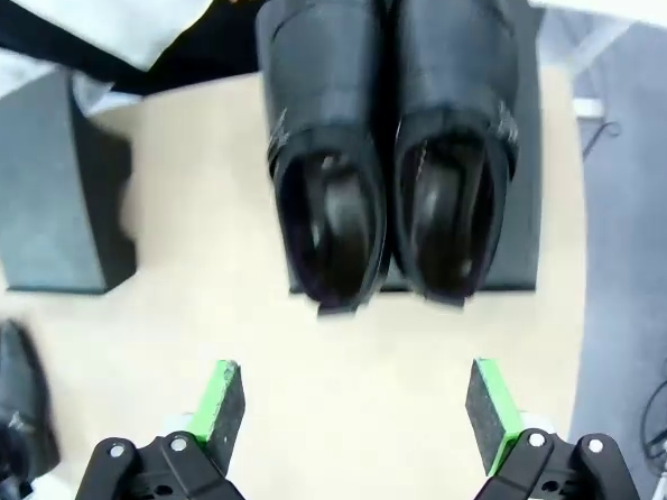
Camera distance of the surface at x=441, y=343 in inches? about 15.0 inches
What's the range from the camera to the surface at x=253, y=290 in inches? about 16.5 inches
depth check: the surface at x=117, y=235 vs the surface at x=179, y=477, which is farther the surface at x=117, y=235
